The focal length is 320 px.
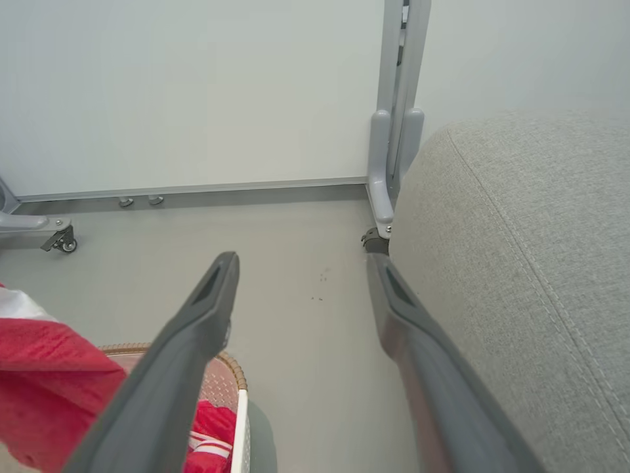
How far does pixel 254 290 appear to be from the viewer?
2.070 feet

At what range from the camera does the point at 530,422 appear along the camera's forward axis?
0.195 metres

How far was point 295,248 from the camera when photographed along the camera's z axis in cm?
71.1

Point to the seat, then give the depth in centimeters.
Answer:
[561, 263], 22.4 centimeters

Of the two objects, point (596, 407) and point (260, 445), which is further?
point (260, 445)

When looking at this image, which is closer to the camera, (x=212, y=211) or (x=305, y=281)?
(x=305, y=281)

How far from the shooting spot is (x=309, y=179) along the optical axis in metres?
0.775

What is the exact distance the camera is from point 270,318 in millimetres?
581

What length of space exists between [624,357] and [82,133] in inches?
35.38

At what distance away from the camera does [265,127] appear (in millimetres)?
688

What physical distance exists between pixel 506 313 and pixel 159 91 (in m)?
0.692

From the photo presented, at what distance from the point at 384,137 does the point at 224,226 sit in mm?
420

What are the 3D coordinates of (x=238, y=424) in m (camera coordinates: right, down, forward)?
(-0.073, 0.180, 0.302)

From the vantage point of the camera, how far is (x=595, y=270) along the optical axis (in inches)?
8.31

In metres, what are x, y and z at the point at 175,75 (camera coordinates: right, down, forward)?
(-0.274, -0.317, 0.609)

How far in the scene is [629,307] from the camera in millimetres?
189

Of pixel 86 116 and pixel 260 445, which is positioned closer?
pixel 260 445

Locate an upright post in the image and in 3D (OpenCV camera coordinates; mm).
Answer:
[398, 131], at (176, -222, 694)

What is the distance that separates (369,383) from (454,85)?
568 millimetres
